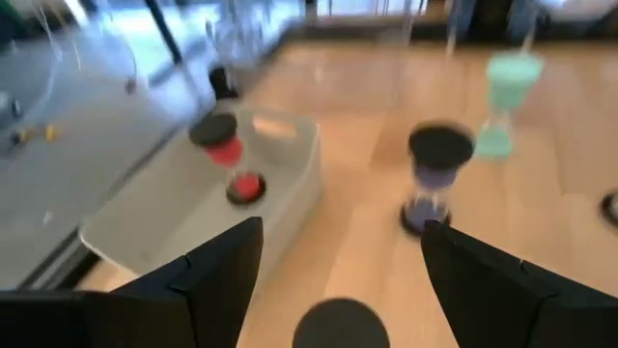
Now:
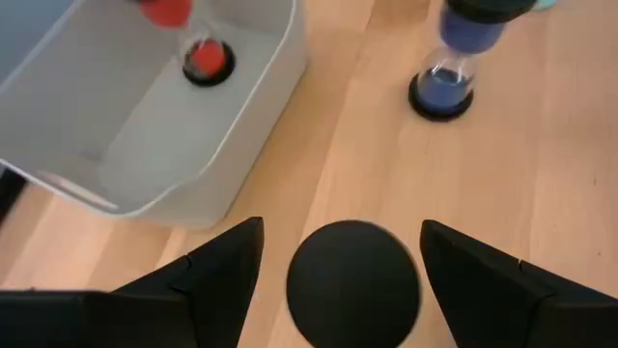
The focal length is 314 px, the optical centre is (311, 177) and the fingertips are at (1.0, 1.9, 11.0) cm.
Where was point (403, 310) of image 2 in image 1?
out of view
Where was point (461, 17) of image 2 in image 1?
[424, 166]
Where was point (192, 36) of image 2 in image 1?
[237, 168]
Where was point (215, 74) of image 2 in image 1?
[251, 196]
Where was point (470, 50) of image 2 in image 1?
[435, 187]
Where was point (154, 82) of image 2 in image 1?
[202, 201]
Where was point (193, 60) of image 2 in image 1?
[236, 185]
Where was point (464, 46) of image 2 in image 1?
[431, 185]
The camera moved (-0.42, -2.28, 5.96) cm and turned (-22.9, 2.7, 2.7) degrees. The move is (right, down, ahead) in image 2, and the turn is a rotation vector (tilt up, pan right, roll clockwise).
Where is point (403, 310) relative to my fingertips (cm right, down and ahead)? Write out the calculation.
Same point in image 1: out of view, so can't triangulate
Depth by eye ≈ 10.2 cm
Right of the camera = (x - centre x) * depth / focal length = (403 - 311) * 10.2 / 314 = 3.0 cm
Down from the camera = (y - centre y) * depth / focal length = (310 - 177) * 10.2 / 314 = 4.3 cm
From the fingertips = (right, down, depth) - fingertips = (3.0, 4.3, 10.2) - (1.0, 1.9, 11.0) = (2.0, 2.4, -0.8) cm
Is that point where the fingertips would close? no
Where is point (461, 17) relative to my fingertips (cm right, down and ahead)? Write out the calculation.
Same point in image 1: (424, 166)
Lens distortion: small
With the camera's turn undone = (424, 166) rotated by (22.9, -2.7, -2.7) degrees = (414, 27)
Shift in x = 414 - 461 = -47 px
Pixels from centre = 414 - 311 = 103 px
Depth = (focal length * move right - pixels from centre * move ahead) / shift = (314 * (-0.42) - 103 * 5.96) / (-47) = (-131.88 - 613.88) / (-47) = -745.76 / (-47) = 15.9 cm
Right of the camera = (x - centre x) * depth / focal length = (461 - 311) * 15.9 / 314 = 7.6 cm
Down from the camera = (y - centre y) * depth / focal length = (17 - 177) * 15.9 / 314 = -8.1 cm
From the fingertips = (right, down, depth) - fingertips = (7.6, -8.1, 15.9) - (1.0, 1.9, 11.0) = (6.6, -10.0, 4.9) cm
Is that point where the fingertips would close? no
